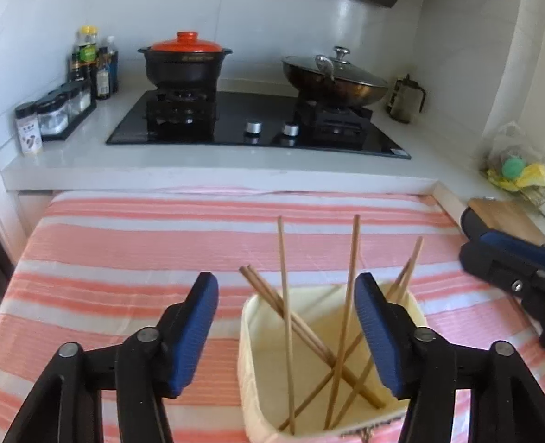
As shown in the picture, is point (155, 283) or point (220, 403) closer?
point (220, 403)

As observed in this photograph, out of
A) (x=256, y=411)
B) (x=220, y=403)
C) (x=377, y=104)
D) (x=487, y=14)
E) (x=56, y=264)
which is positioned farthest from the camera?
(x=377, y=104)

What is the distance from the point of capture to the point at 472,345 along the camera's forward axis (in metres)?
0.326

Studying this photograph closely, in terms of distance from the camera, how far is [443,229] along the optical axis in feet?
1.821

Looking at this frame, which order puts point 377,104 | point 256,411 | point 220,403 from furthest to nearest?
point 377,104, point 220,403, point 256,411

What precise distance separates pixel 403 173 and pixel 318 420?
1.841 feet

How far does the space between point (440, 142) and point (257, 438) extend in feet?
3.298

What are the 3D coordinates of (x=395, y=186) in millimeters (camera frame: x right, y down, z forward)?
(282, -78, 614)

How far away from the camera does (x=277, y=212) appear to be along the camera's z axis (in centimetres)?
51.8

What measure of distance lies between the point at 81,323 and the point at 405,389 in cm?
35.9

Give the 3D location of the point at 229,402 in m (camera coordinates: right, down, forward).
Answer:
(-0.047, 0.190, 0.255)

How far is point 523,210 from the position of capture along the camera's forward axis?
583 mm

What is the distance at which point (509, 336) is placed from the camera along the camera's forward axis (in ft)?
1.106

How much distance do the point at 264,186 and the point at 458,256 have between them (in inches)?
16.42

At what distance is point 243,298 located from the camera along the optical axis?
364 millimetres

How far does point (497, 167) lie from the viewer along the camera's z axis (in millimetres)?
668

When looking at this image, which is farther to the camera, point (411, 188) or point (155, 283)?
point (411, 188)

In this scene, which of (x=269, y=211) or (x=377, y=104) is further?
(x=377, y=104)

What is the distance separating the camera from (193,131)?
60.4cm

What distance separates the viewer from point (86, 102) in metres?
0.642

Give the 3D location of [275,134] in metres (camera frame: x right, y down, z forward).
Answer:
(0.006, -0.203, 0.650)

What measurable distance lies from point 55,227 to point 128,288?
0.664 feet
